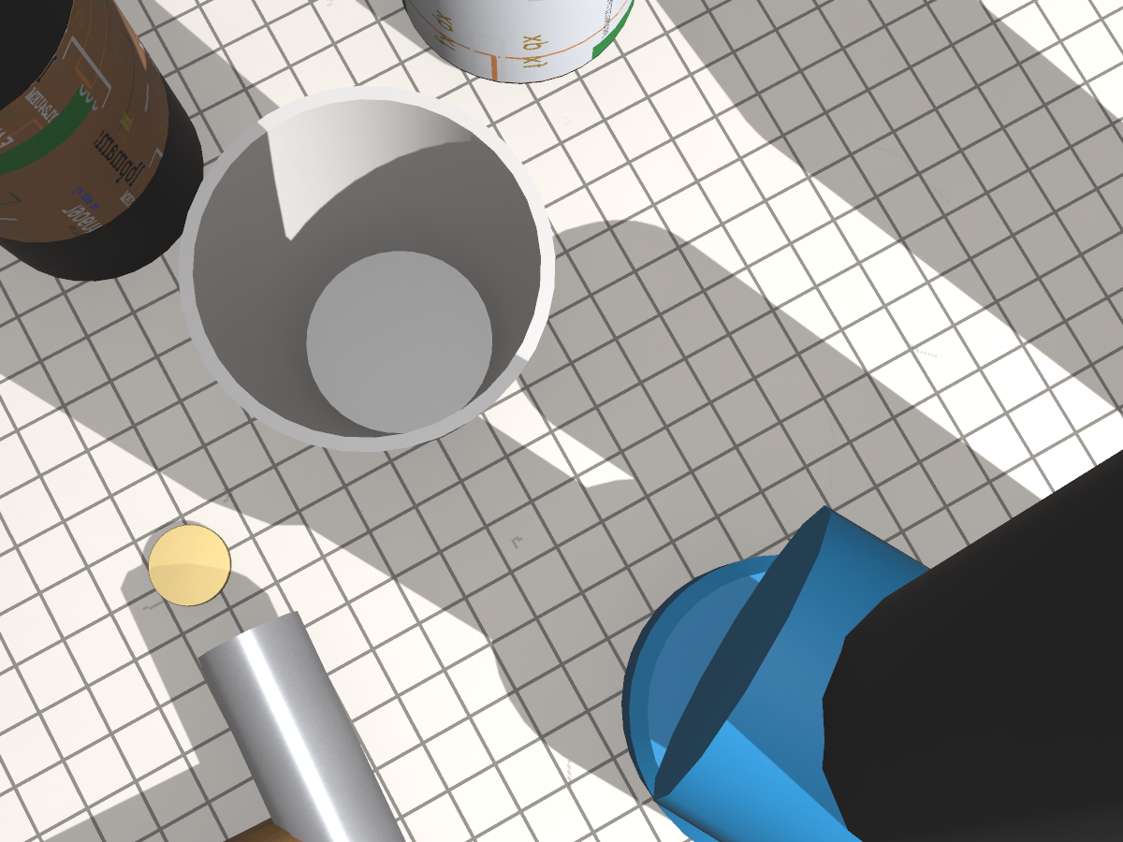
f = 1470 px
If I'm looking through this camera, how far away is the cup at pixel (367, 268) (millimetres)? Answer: Roughly 387 millimetres.
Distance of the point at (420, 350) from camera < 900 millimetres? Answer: Yes.
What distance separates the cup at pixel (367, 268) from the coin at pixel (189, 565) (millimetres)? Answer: Roughly 90 millimetres.
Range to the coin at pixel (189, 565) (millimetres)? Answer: Roughly 377 millimetres.
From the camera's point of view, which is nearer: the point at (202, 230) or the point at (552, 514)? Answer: The point at (202, 230).
